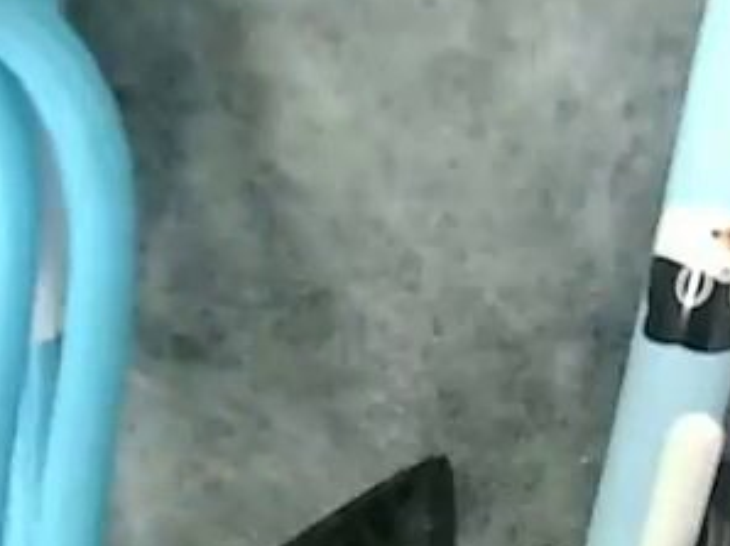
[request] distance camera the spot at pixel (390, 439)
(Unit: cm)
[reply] That's 11.8 centimeters.
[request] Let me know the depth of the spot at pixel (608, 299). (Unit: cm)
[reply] Depth: 11.0 centimeters.
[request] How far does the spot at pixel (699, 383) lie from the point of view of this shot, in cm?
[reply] 10.4 centimeters, roughly.
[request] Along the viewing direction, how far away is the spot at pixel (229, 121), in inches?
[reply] Roughly 4.3 inches.
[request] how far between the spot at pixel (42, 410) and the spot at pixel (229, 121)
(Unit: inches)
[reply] That's roughly 1.3 inches.
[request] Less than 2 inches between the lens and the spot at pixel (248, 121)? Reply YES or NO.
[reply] NO
